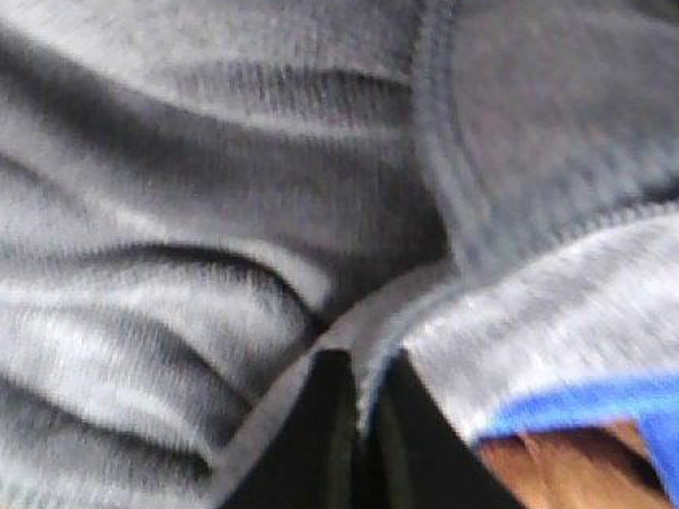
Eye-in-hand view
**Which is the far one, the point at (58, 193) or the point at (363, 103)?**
The point at (58, 193).

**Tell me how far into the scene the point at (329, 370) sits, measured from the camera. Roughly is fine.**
11 centimetres.

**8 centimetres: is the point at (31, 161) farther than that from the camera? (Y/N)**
Y.

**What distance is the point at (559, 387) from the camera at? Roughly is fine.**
17 centimetres.

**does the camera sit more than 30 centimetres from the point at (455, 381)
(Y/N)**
N.

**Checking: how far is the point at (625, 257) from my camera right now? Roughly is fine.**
15 centimetres.

